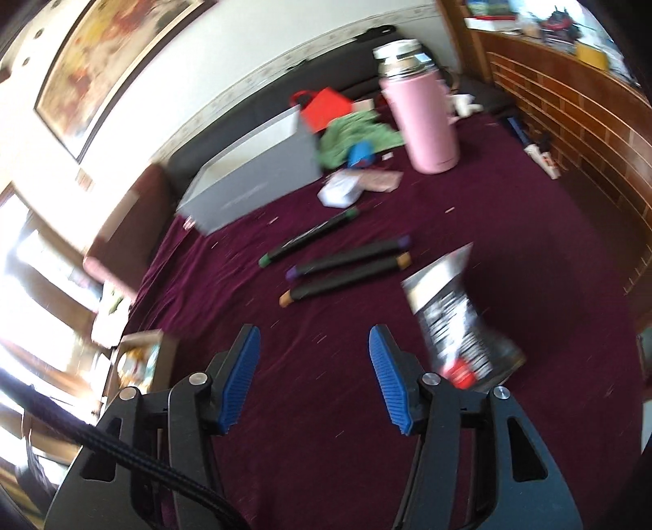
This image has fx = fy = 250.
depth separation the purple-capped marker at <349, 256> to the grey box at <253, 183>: 136 millimeters
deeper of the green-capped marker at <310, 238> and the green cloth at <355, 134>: the green cloth
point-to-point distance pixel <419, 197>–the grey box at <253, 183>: 274 millimeters
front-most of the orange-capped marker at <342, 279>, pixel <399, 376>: pixel <399, 376>
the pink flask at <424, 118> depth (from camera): 226 millimeters
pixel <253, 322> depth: 308 millimeters
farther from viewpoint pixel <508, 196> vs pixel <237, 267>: pixel <237, 267>
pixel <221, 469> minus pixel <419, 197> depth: -81 millimeters
